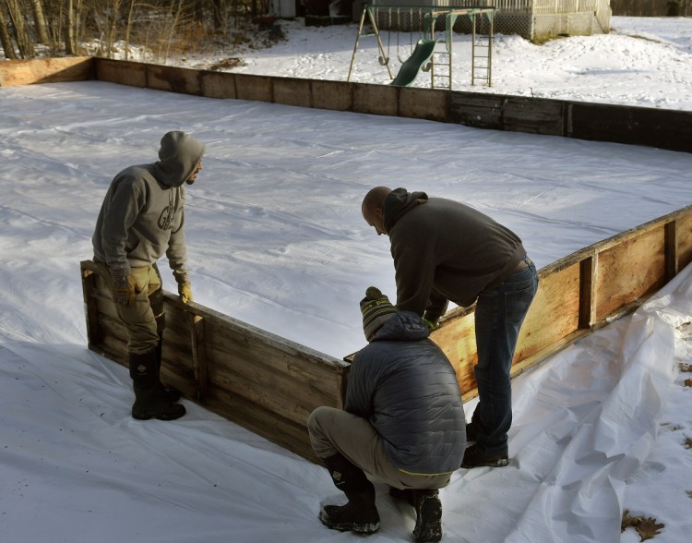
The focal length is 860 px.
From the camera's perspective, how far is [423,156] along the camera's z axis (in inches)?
391

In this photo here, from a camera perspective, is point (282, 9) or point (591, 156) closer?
point (591, 156)

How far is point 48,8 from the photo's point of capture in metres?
24.3

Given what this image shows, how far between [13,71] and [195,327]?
13.4 meters

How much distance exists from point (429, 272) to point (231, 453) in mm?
1385

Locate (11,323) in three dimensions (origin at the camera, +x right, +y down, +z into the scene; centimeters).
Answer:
(-218, 34, 558)

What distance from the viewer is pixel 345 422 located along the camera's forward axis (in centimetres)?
339

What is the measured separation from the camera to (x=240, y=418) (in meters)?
4.44

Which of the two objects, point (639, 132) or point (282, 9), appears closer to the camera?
point (639, 132)

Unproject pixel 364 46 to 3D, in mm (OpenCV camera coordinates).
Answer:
(539, -6402, 24422)

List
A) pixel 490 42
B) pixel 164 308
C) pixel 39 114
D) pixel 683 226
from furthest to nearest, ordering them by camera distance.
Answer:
pixel 490 42
pixel 39 114
pixel 683 226
pixel 164 308

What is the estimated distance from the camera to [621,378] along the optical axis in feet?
15.1

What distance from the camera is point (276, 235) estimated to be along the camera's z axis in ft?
23.4

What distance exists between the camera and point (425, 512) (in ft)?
11.1

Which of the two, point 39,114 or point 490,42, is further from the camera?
point 490,42

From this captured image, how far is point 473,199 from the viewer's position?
26.5 feet

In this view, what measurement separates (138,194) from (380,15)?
22.8 metres

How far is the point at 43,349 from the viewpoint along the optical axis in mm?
5262

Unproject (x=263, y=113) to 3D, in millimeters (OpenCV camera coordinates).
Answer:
(-1269, -2432, 13172)

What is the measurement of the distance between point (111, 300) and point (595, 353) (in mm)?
2914

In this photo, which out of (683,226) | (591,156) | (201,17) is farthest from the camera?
(201,17)

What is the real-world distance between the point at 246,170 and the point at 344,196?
172cm

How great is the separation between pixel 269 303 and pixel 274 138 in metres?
5.77
